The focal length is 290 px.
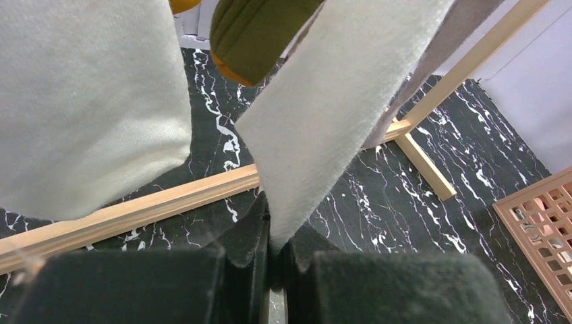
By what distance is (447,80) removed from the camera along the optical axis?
41.8 centimetres

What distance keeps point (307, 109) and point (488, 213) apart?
1.829 feet

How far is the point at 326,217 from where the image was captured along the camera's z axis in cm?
38.0

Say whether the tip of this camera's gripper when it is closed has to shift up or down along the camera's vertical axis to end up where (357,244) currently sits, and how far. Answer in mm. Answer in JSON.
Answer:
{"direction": "down", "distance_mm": 85}

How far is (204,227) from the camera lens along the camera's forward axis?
320 mm

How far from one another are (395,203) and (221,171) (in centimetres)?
26.0

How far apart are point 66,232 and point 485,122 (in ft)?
2.61

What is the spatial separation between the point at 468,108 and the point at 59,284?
0.81m

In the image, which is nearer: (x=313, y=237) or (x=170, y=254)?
(x=170, y=254)

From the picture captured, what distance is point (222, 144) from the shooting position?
1.279 feet

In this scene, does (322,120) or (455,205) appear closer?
(322,120)

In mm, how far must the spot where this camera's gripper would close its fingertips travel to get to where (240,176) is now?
175

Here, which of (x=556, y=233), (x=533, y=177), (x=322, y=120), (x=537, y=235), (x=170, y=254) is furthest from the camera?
(x=533, y=177)

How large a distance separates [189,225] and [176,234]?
0.02 m

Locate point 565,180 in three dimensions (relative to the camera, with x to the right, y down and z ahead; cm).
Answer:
(41.5, 2.3, 41.9)

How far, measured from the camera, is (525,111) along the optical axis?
0.74 meters

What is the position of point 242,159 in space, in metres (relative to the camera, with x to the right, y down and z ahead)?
(-0.051, -0.007, 0.388)

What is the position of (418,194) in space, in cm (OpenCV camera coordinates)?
(22.0, 4.6, 46.3)

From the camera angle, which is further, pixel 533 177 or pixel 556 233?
pixel 533 177

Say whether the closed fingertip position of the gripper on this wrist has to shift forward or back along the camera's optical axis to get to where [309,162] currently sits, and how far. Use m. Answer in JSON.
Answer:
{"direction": "back", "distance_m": 0.075}

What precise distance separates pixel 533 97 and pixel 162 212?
89.8 cm

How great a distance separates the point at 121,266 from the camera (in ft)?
0.11

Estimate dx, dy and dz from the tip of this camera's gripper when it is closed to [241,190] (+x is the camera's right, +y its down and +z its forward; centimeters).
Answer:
(-4.5, 1.3, 19.9)

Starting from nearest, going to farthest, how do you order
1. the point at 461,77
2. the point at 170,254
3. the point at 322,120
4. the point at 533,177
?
the point at 170,254
the point at 322,120
the point at 461,77
the point at 533,177

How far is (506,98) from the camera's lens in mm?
777

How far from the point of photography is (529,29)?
26.87 inches

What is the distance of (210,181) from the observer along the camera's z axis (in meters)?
0.30
